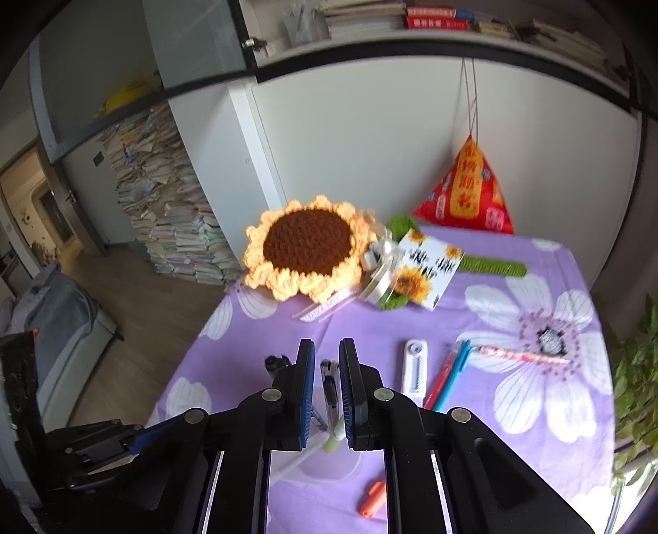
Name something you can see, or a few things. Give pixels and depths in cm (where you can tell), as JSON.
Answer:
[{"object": "red pyramid", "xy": [469, 191], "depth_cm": 40.2}, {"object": "clip pen", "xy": [329, 390]}, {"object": "patterned pen", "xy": [522, 355], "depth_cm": 21.4}, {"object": "orange marker", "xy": [372, 499]}, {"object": "crochet sunflower", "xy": [306, 251], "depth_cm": 32.9}, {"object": "white correction tape", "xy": [414, 368], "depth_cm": 23.7}]

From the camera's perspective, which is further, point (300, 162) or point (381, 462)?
point (300, 162)

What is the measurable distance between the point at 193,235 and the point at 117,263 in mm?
1663

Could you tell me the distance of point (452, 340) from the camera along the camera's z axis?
10.30 inches

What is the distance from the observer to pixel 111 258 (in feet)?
6.612

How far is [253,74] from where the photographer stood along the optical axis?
46.1 centimetres

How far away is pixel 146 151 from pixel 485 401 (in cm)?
126.3

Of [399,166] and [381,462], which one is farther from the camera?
[399,166]

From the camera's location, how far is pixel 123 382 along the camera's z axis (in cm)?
89.5

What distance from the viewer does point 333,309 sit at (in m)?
0.327

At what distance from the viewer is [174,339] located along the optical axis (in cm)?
105.2

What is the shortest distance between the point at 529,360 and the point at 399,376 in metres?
0.159

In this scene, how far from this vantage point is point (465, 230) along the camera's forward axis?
38.6 cm

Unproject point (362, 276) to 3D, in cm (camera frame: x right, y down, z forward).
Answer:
(4.8, -0.5, 33.9)

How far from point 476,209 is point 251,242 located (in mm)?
405

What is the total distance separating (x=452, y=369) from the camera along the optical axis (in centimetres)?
23.1

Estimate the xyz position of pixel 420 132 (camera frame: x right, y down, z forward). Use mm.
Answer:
(207, -328, 466)

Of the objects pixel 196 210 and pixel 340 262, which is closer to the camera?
pixel 340 262
